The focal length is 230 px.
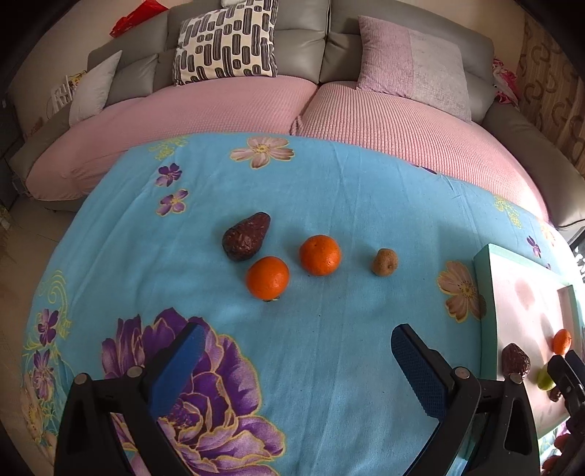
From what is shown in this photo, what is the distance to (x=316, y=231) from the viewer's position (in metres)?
0.223

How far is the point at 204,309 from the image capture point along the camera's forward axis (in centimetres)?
17.5

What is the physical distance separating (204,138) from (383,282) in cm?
33.9

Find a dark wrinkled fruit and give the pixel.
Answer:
[246,236]

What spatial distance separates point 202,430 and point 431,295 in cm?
23.3

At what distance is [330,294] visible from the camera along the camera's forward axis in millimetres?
189

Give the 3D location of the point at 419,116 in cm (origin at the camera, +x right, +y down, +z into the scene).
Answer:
(30.8, -35.5, 41.8)

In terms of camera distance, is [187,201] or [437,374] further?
[187,201]

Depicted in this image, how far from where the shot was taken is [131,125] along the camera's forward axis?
409 mm

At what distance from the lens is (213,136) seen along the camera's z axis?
311 mm

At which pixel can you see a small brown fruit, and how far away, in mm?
(385, 261), 189 mm

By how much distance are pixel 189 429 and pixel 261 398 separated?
66 mm

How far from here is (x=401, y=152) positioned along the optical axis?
0.342 meters

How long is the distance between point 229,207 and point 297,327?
0.480ft

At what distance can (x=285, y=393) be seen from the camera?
14.3 centimetres

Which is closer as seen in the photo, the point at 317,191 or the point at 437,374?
the point at 437,374

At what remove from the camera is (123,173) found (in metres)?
0.267

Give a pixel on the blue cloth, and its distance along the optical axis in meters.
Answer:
(347, 190), 0.254 meters

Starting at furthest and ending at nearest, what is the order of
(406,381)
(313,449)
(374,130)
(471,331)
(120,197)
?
1. (374,130)
2. (120,197)
3. (471,331)
4. (406,381)
5. (313,449)

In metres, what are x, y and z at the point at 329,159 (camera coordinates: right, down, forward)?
(0.045, -0.135, 0.284)
